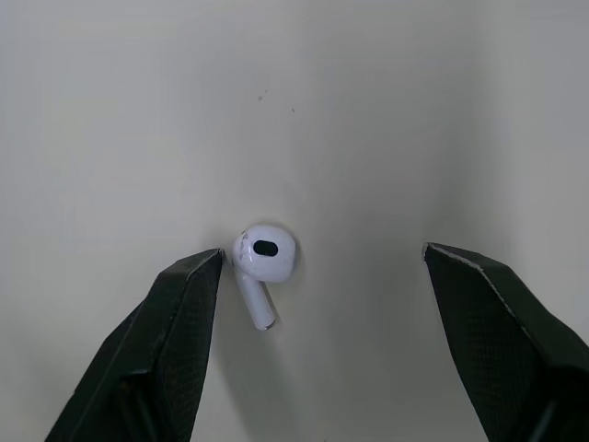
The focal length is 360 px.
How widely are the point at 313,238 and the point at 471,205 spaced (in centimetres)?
4.6

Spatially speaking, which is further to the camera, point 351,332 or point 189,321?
point 351,332

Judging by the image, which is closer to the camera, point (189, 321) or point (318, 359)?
point (189, 321)

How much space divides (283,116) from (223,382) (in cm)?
8.2

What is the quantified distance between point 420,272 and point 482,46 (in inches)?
2.50

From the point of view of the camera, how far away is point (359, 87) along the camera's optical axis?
96mm

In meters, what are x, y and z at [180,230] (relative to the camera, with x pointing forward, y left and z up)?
(0.103, 0.033, -0.002)

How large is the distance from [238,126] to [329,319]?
0.203ft

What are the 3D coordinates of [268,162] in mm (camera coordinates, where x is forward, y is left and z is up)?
(99, 8, 17)

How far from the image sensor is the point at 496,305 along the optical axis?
67 millimetres

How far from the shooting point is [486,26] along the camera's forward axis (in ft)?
0.306

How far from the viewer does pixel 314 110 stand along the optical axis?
9.7 cm

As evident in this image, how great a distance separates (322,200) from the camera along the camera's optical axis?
0.101 meters

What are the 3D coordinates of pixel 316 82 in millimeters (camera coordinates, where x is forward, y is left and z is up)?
(95, -5, 37)

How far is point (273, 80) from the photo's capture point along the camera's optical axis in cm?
9.5

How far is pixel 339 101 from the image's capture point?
0.316 ft

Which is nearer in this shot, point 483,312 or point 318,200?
point 483,312

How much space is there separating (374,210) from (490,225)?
0.035m

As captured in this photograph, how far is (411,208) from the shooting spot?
0.102 m

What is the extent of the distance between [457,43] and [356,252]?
0.203 feet

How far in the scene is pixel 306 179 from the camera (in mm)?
100
